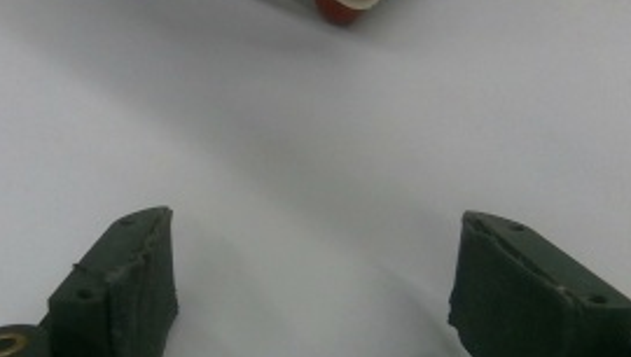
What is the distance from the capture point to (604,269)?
0.13 meters

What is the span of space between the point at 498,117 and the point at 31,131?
128 mm

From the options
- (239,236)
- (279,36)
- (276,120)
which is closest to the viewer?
(239,236)

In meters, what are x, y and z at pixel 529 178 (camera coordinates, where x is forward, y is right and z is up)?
(0.142, 0.057, 0.000)

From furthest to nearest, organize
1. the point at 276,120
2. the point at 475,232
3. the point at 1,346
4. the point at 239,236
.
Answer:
the point at 276,120
the point at 239,236
the point at 475,232
the point at 1,346

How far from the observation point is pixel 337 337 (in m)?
0.10

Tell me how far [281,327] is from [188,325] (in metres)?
0.02

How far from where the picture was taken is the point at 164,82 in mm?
138

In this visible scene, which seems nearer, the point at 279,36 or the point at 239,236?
the point at 239,236

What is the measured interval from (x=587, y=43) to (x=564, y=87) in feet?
0.09

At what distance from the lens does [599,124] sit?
0.16 m

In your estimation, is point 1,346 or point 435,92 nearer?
point 1,346

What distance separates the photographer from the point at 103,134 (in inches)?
4.88

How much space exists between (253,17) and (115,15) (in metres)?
0.04

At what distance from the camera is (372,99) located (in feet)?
0.49

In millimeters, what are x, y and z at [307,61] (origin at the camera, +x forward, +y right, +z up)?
(153, -3, 34)

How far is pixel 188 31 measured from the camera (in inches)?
5.97

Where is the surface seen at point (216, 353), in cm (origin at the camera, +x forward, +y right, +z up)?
(9.8, -2.0, -3.5)

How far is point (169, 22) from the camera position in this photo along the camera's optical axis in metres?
0.15

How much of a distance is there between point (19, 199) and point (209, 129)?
4.8cm

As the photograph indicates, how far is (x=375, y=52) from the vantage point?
16.1cm
